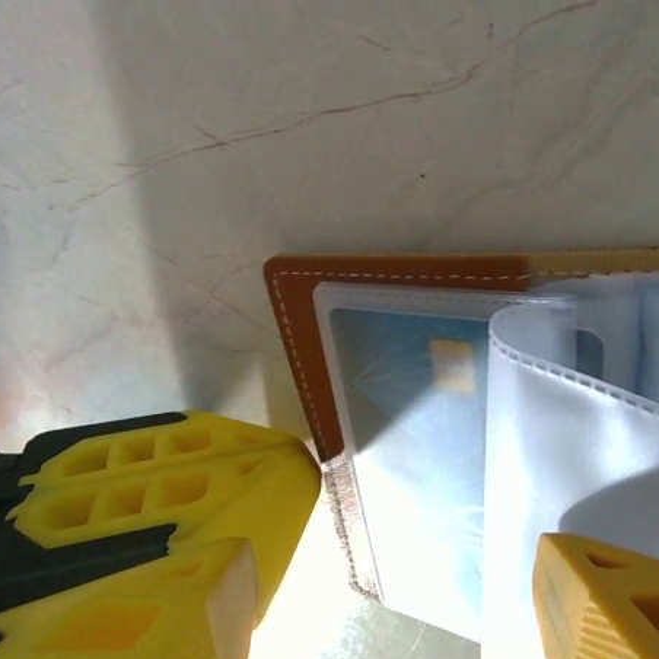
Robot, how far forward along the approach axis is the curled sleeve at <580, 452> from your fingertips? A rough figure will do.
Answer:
approximately 1 cm
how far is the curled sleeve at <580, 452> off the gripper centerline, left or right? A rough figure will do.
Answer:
right 3 cm
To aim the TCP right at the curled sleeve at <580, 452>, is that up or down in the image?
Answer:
up
